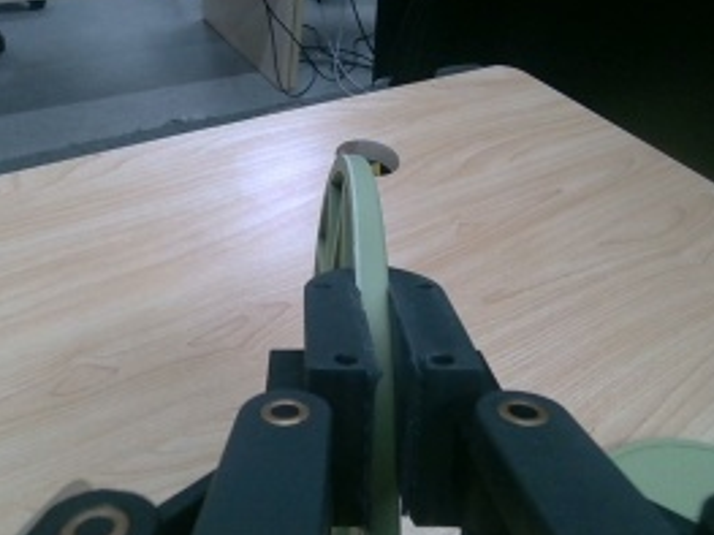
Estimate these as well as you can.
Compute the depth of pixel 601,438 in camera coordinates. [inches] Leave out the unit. 11.9
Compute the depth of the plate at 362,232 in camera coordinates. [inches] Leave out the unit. 4.8
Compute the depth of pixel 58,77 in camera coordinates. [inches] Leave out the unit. 61.2
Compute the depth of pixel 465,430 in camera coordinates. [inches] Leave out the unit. 3.0
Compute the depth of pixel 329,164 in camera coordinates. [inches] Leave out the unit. 17.4
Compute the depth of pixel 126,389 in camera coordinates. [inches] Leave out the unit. 10.8
